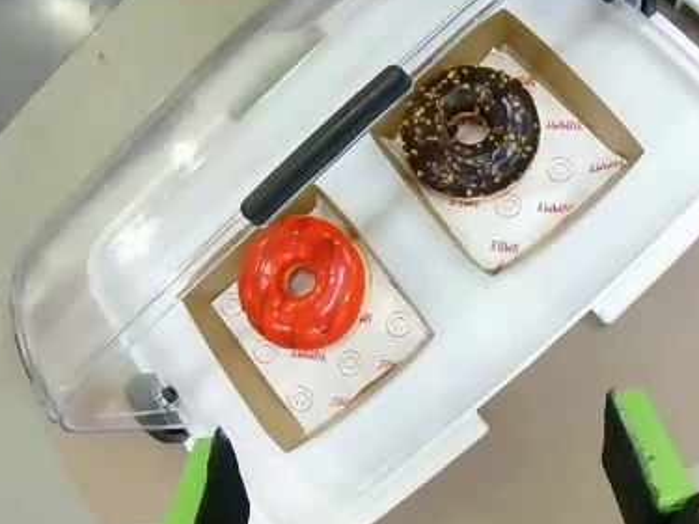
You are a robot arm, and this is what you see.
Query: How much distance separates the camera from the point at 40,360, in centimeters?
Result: 34.3 cm
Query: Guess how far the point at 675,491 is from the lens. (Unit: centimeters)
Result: 9.5 cm
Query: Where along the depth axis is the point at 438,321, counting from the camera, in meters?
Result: 0.443 m
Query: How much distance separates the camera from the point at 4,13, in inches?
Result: 72.7 in
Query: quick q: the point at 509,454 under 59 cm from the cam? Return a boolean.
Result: true
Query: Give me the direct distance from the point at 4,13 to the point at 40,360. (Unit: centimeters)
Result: 195.0 cm
